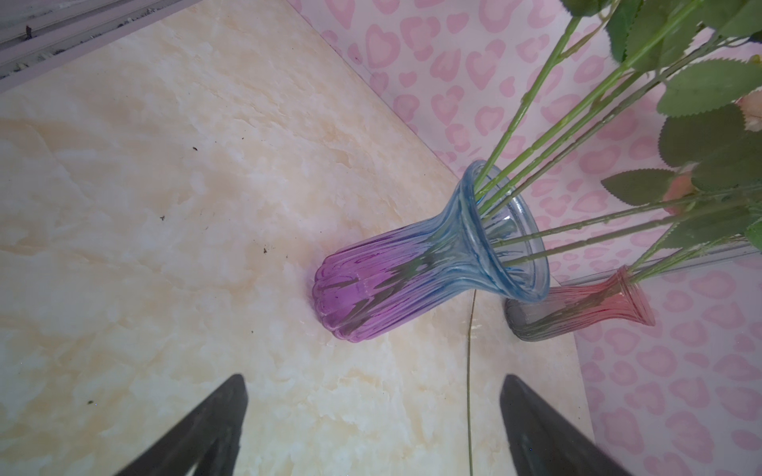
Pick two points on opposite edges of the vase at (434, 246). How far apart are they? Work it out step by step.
Real size ≈ 22.0 cm
Edges: (315, 274), (536, 224)
Size in the image = √((536 − 315)² + (274 − 224)²) = 227 px
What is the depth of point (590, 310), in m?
0.483
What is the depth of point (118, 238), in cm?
22.5
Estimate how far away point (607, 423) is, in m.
0.688
